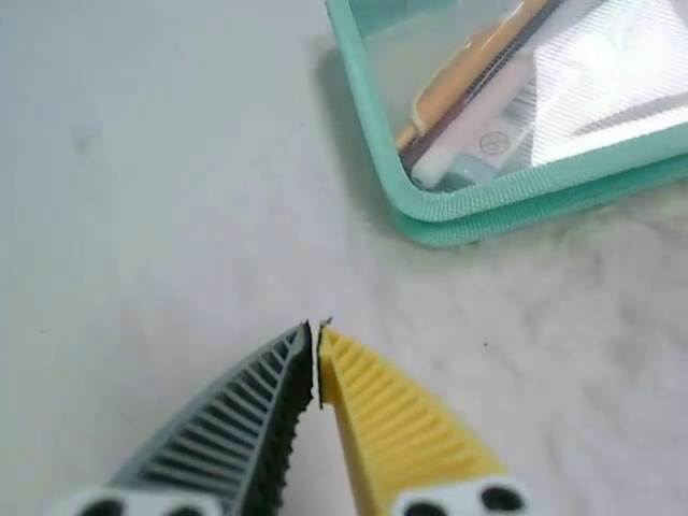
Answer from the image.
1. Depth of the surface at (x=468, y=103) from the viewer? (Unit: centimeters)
The camera sees the surface at (x=468, y=103) at a depth of 20.4 cm.
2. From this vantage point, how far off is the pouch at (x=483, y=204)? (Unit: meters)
From the lens, the pouch at (x=483, y=204) is about 0.168 m away.
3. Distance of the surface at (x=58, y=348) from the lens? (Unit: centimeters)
In this image, the depth of the surface at (x=58, y=348) is roughly 21.1 cm.
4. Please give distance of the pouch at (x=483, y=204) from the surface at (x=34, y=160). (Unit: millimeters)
From the pouch at (x=483, y=204) to the surface at (x=34, y=160) it is 243 mm.
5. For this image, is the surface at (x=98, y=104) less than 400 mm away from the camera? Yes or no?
Yes
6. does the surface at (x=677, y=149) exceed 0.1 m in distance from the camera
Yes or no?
Yes
